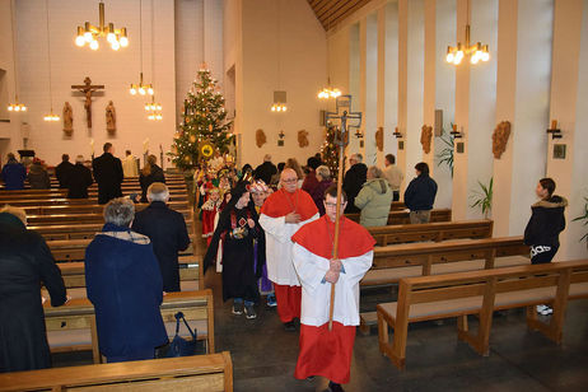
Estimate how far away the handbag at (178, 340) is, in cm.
301.2
